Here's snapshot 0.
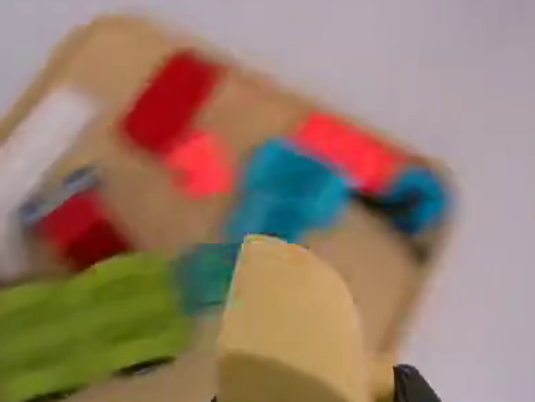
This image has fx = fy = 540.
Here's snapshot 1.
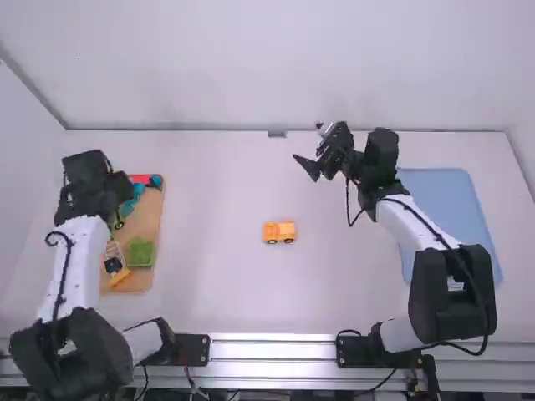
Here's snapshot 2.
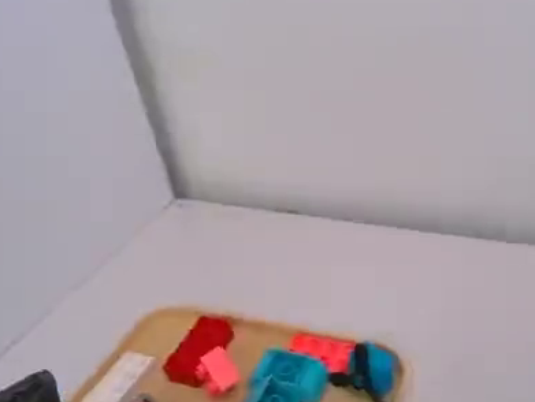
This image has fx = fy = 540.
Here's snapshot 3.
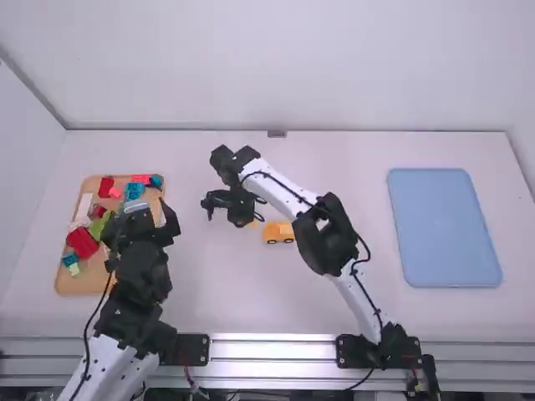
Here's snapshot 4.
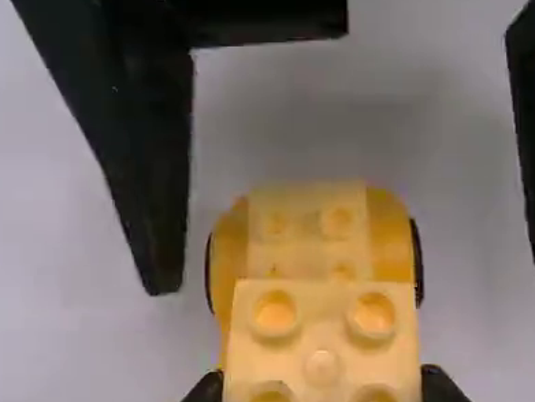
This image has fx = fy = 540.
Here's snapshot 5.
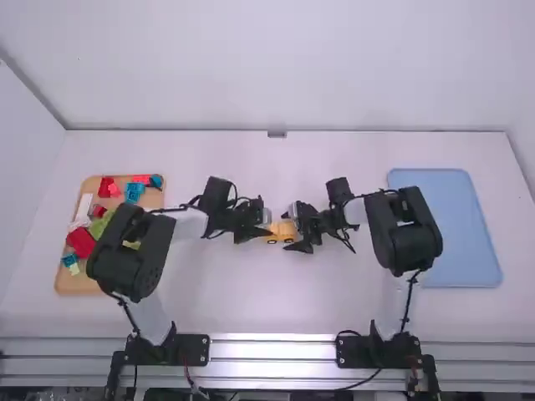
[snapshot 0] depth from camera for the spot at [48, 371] 10.6 in
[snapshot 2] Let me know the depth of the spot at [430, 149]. 22.4 in
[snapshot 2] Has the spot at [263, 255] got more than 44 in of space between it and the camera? nope
